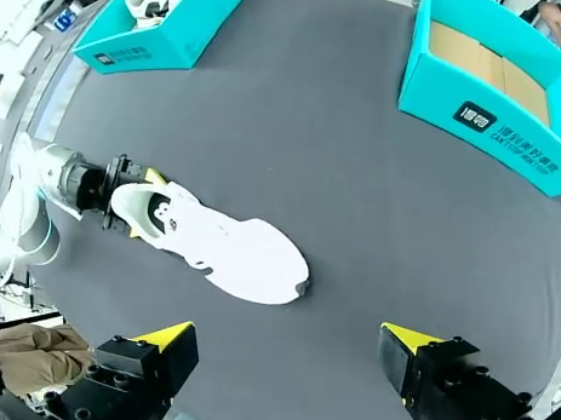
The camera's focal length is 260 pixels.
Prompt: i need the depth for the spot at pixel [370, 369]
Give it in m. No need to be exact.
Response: 0.31

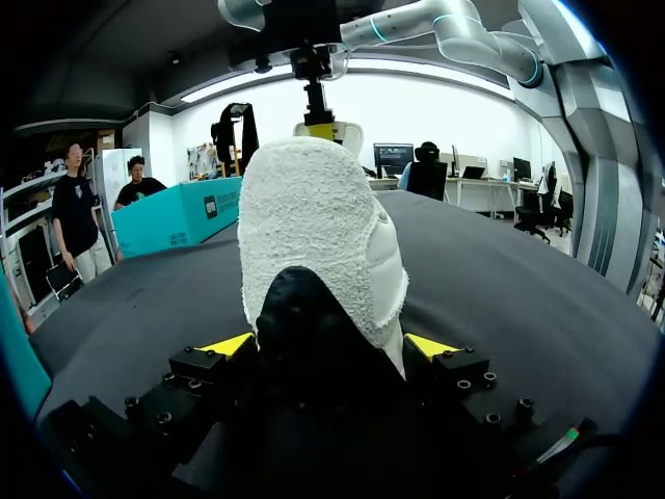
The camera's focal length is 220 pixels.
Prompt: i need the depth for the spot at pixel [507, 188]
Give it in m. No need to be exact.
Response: 2.84

